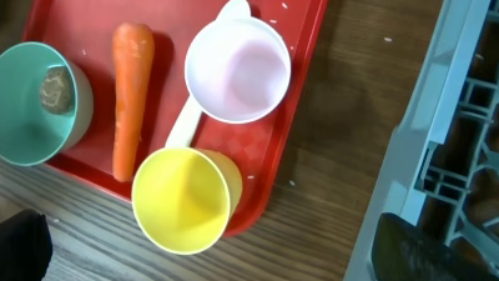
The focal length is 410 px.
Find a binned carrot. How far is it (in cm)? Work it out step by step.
Location: (134, 44)
Edge pixels: (133, 24), (133, 166)
Size in the image = 166 - 24 = 142 px
Real size ~ 13.4 cm
Distance = focal length * real size / size in the image = 410 * 13.4 / 142 = 38.7 cm
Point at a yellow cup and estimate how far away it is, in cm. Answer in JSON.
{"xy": [187, 181], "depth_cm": 35.6}
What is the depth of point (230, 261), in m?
0.361
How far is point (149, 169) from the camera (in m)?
0.315
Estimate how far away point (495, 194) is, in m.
0.300
